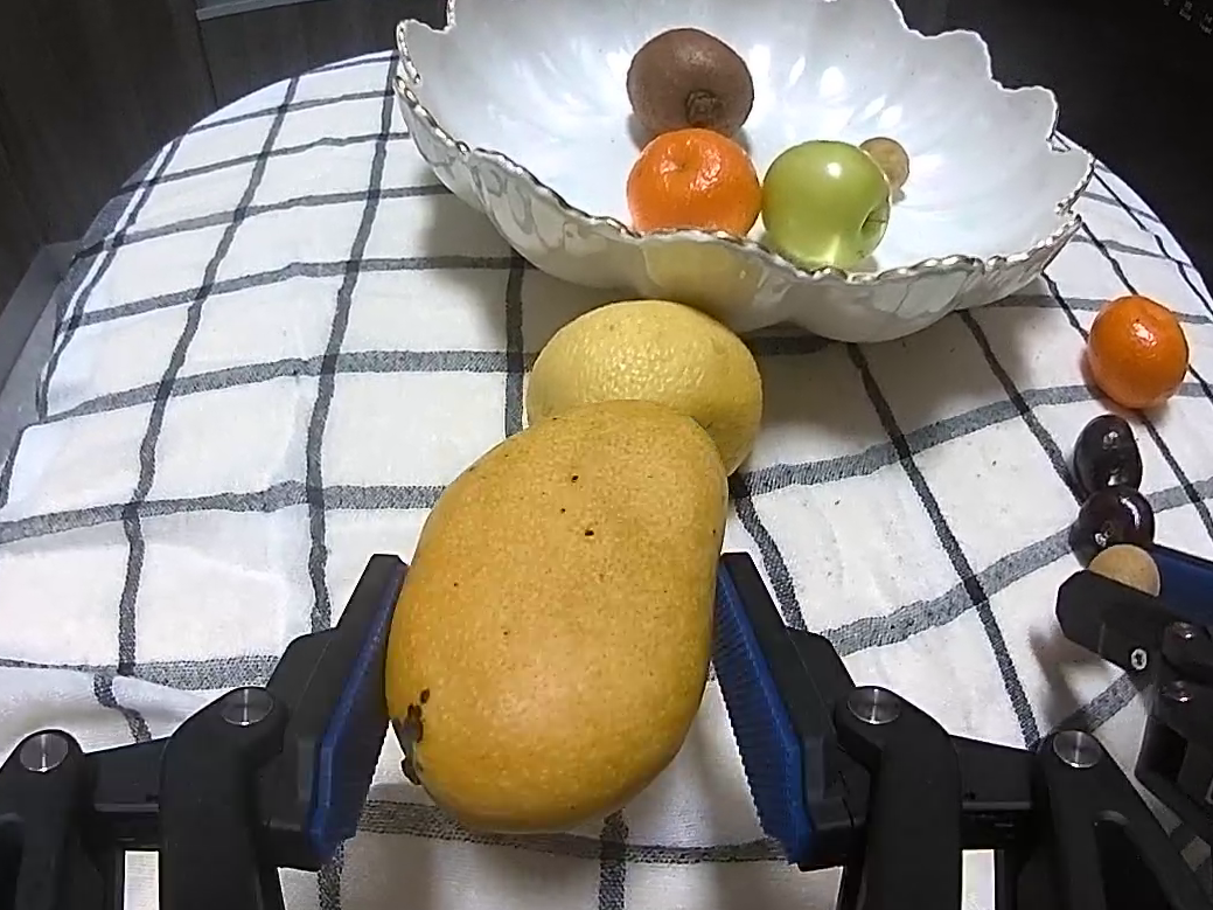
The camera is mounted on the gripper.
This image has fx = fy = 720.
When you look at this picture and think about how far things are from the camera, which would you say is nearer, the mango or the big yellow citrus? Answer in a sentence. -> The mango is closer.
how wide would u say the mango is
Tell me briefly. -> 4.5 cm or so.
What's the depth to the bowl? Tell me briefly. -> Around 19.2 cm.
